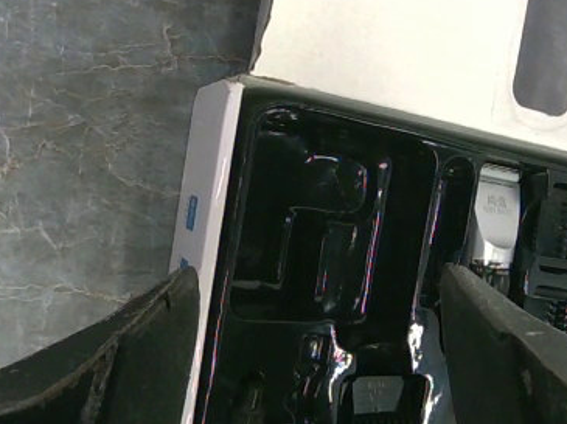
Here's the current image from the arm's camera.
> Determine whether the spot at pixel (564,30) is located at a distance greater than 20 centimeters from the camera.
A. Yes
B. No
A. Yes
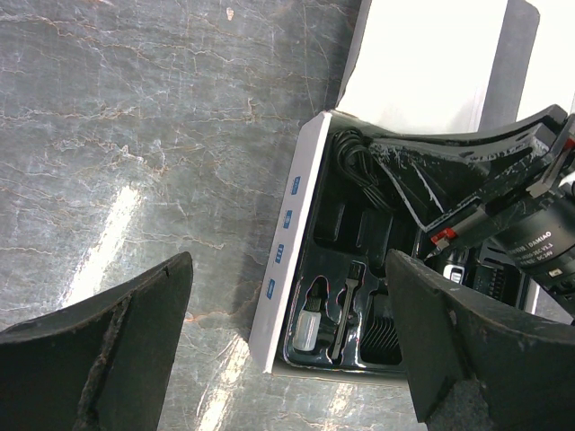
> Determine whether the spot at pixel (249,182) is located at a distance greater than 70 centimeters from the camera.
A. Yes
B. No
B. No
